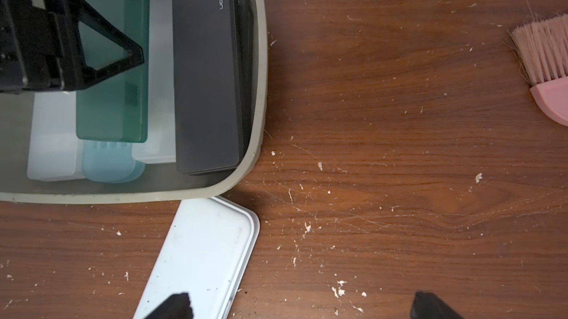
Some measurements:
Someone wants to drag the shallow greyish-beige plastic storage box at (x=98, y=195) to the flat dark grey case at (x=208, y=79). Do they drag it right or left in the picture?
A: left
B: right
B

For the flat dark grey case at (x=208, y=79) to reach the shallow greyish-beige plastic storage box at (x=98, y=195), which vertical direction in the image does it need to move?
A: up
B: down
B

